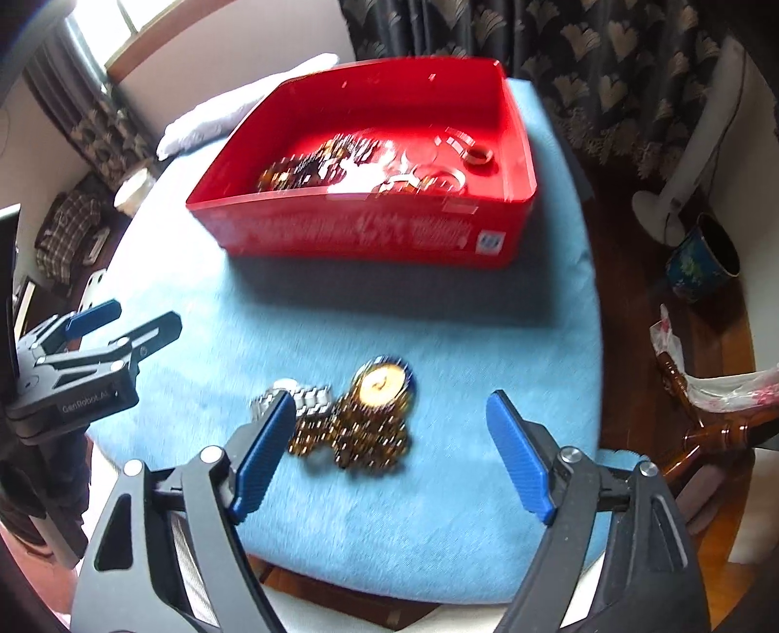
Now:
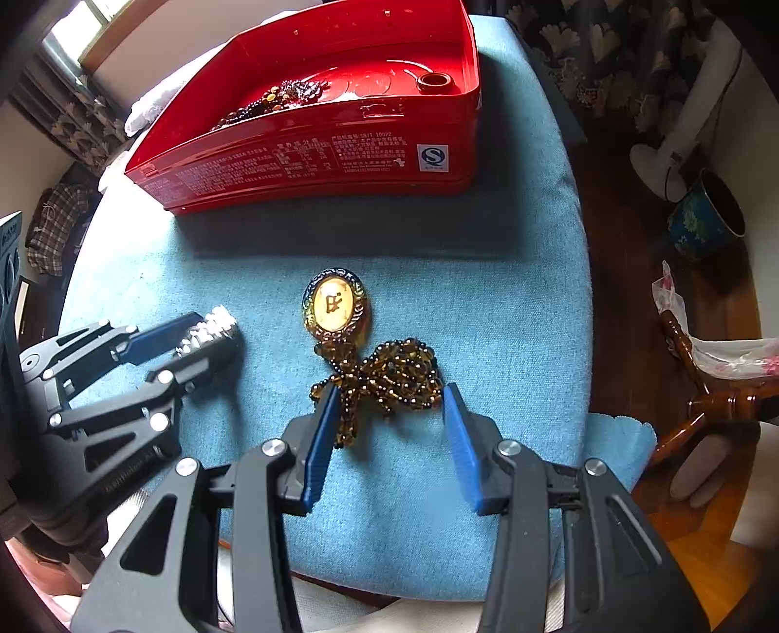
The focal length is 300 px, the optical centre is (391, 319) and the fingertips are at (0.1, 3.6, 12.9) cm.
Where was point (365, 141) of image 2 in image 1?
[438, 225]
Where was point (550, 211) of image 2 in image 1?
[573, 285]
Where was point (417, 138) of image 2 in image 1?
[482, 226]
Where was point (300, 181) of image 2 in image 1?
[369, 248]
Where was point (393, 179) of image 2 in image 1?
[451, 253]
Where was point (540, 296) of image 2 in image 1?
[565, 355]
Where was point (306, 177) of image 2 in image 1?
[375, 246]
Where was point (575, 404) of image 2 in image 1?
[589, 439]
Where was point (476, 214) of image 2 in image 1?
[516, 288]
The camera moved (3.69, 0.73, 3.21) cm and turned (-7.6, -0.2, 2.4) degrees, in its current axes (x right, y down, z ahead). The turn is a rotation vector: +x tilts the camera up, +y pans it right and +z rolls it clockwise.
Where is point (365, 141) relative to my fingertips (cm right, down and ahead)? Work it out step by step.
Same point in image 1: (438, 225)
Lens distortion: too large to triangulate
Estimated depth ≈ 12.3 cm
Right of the camera ≈ -1.2 cm
Down from the camera ≈ -8.4 cm
Offset = (right, down, depth) - fingertips = (-1.2, -8.4, 12.3) - (0.1, 3.6, 12.9) = (-1.3, -12.0, -0.6) cm
Would the fingertips close on that exact spot? no
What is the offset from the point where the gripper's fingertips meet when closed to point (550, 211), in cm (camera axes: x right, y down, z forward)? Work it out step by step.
Same point in image 1: (573, 285)
Lens distortion: too large to triangulate
Estimated depth ≈ 14.2 cm
Right of the camera ≈ 8.9 cm
Down from the camera ≈ -6.1 cm
Offset = (right, down, depth) - fingertips = (8.9, -6.1, 14.2) - (0.1, 3.6, 12.9) = (8.8, -9.7, 1.3) cm
Would the fingertips close on that exact spot? no
